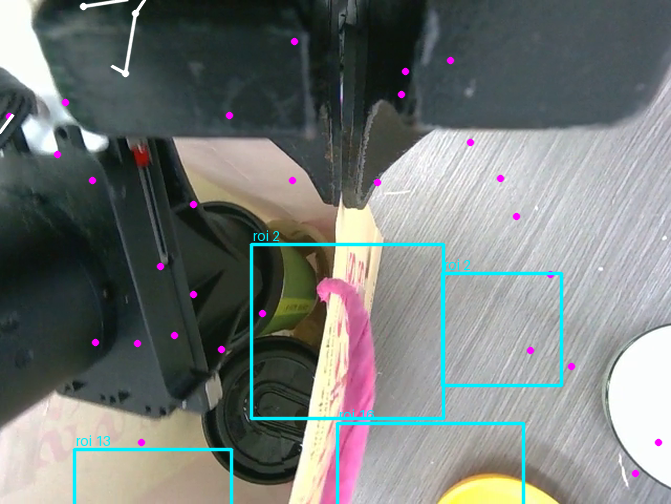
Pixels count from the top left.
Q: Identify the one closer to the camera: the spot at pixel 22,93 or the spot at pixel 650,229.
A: the spot at pixel 22,93
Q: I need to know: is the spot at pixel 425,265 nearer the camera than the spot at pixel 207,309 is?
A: no
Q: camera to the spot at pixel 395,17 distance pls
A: 46 mm
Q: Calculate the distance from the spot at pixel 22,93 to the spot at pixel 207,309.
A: 93 mm
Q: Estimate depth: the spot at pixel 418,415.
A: 360 mm
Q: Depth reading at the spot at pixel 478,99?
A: 32 mm
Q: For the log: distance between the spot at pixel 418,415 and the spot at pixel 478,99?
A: 368 mm
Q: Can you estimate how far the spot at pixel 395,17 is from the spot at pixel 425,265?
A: 345 mm
